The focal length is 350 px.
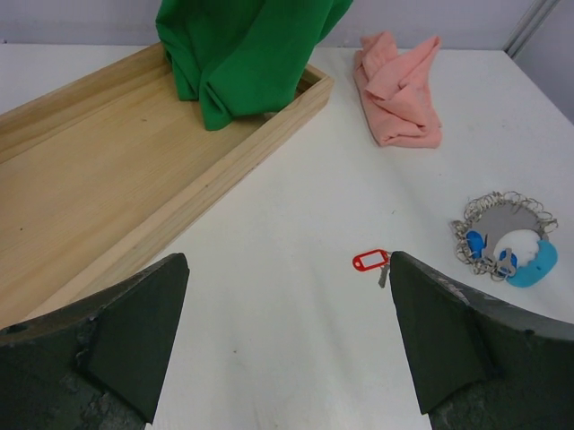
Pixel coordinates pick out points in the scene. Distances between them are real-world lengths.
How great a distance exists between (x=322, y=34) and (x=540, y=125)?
520 mm

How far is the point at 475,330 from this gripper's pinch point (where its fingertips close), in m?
0.08

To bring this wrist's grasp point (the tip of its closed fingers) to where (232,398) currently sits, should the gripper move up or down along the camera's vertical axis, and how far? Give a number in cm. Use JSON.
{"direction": "down", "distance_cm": 15.5}

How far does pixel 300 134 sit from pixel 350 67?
0.22 meters

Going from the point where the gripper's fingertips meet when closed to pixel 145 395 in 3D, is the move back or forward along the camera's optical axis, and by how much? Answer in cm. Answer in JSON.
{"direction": "back", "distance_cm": 4.4}

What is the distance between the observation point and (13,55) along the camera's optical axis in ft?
1.70

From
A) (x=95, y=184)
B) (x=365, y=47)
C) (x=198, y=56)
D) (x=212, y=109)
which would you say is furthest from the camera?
(x=365, y=47)

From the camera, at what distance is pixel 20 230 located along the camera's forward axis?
0.37 m

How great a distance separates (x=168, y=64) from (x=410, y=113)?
382 mm

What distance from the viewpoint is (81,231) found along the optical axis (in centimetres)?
38.4

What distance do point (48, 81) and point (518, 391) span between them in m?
0.63

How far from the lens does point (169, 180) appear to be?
17.45 inches

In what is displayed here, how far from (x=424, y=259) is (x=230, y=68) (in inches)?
14.39

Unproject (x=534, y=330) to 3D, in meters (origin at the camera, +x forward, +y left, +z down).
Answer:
(0.069, -0.048, 0.023)

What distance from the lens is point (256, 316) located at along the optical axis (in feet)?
1.23

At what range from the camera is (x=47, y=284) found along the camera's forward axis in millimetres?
347

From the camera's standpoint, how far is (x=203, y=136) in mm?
494

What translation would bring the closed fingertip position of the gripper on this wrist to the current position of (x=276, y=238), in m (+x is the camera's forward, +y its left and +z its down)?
(0.283, 0.017, 0.011)

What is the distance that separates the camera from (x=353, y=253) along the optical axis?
442mm

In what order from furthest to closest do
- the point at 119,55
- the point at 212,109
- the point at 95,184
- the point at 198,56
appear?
the point at 119,55
the point at 198,56
the point at 212,109
the point at 95,184

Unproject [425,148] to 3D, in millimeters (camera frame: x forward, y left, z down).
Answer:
(578, -220, -110)

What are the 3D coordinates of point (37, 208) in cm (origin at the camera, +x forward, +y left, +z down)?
(38.9, 28.7, -0.7)

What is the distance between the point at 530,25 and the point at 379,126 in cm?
57.1

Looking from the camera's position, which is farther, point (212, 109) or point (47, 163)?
point (212, 109)

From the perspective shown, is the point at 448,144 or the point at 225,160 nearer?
the point at 225,160

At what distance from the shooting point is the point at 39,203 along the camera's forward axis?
15.48 inches
